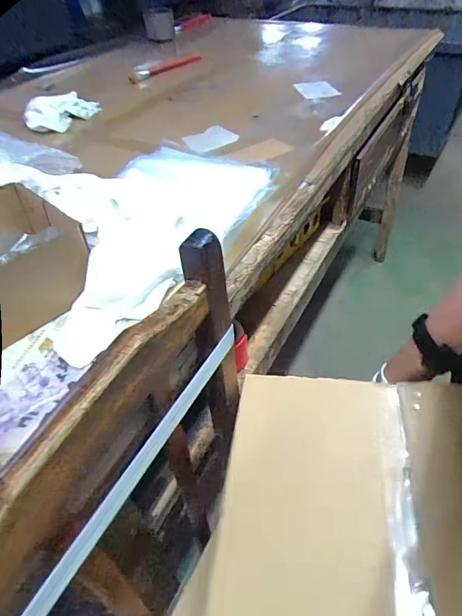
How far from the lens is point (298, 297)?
0.782 meters

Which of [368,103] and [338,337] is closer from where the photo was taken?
[368,103]

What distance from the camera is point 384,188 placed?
181.7 cm

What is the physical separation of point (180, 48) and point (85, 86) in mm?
615

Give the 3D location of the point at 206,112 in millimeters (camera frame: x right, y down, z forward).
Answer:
(-73, -585, 1189)

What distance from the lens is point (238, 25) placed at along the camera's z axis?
6.284 ft

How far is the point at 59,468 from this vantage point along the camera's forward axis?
0.228m

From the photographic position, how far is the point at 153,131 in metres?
1.176

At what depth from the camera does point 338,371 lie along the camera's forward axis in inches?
73.40

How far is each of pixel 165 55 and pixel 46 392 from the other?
147.7 centimetres

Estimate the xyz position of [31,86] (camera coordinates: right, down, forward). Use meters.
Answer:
(-0.594, -0.661, 1.185)

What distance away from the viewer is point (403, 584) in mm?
413

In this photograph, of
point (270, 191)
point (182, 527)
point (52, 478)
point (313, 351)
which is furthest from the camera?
point (313, 351)

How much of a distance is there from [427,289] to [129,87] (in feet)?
5.632

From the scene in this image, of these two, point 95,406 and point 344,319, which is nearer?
point 95,406

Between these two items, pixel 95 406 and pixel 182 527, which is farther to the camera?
pixel 182 527

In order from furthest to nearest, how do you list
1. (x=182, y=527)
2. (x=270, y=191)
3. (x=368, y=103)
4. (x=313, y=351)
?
(x=313, y=351) > (x=368, y=103) > (x=270, y=191) > (x=182, y=527)

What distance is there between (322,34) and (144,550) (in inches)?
73.93

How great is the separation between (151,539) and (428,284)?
2002 mm

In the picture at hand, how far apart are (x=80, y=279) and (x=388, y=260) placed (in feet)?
5.953

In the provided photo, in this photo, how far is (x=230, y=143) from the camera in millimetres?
788

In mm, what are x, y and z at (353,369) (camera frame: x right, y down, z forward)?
(571, 287, 1861)

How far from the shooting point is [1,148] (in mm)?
686
